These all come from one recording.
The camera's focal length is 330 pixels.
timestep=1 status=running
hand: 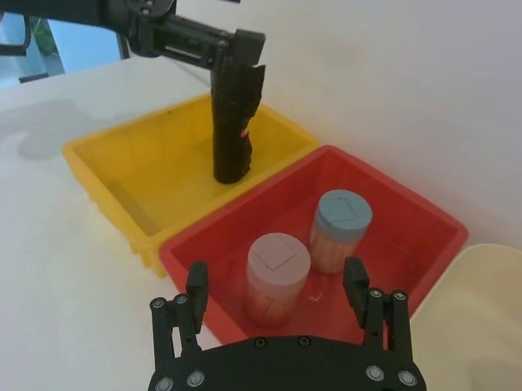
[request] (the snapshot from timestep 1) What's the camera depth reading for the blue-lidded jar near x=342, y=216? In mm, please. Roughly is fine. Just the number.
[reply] 292
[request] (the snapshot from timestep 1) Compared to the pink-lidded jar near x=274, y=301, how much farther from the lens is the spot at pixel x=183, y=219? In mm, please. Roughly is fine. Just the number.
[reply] 45
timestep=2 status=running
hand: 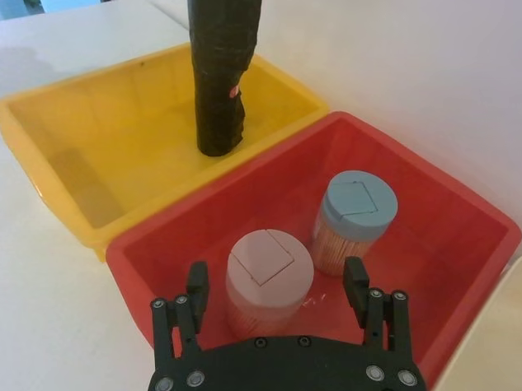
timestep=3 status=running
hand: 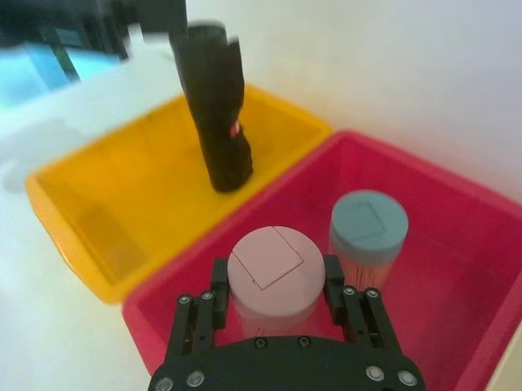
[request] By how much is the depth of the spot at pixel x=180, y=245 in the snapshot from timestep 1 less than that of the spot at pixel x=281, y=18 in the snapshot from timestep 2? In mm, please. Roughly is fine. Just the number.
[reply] 111
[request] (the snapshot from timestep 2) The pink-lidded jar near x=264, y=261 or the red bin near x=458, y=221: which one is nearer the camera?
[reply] pink-lidded jar
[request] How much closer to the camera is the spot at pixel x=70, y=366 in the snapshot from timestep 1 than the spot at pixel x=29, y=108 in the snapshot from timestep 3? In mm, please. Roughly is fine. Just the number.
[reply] 228
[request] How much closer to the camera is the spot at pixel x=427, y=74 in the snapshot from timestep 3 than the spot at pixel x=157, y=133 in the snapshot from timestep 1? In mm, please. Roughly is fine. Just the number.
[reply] 146
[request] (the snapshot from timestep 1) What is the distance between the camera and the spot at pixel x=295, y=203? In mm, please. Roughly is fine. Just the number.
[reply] 399
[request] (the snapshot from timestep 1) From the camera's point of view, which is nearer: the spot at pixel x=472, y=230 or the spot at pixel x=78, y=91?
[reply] spot at pixel x=472, y=230
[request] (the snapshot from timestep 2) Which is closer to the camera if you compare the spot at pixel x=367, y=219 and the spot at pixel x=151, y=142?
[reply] spot at pixel x=367, y=219
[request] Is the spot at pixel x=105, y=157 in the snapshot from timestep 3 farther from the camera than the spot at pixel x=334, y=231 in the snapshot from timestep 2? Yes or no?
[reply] yes
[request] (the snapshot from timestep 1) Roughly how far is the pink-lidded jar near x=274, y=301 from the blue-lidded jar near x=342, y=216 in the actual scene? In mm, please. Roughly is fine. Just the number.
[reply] 97
